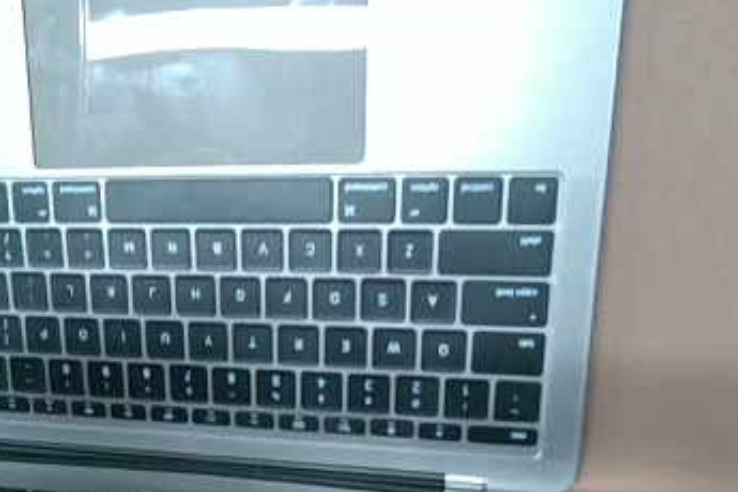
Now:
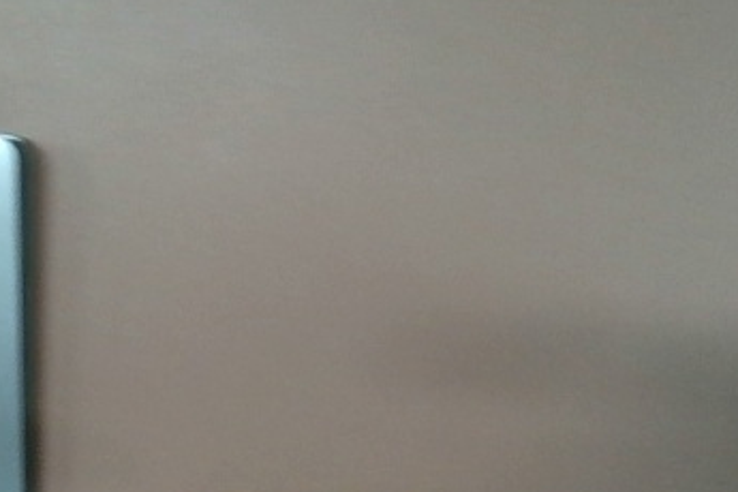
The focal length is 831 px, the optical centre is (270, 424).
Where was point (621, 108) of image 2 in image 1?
out of view
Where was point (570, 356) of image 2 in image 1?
out of view
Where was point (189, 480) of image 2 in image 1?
out of view
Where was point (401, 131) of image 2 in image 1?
out of view
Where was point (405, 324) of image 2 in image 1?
out of view
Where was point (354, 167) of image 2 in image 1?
out of view
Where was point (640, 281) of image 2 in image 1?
out of view
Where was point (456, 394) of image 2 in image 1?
out of view
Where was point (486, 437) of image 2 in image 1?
out of view
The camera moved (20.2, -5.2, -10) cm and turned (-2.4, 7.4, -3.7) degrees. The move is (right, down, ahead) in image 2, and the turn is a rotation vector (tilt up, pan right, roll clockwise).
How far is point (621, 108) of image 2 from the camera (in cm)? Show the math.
In image 1: out of view, so can't triangulate
Depth by eye ≈ 33.5 cm
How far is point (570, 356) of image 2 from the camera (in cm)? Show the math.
In image 1: out of view, so can't triangulate
Depth by eye ≈ 36.7 cm
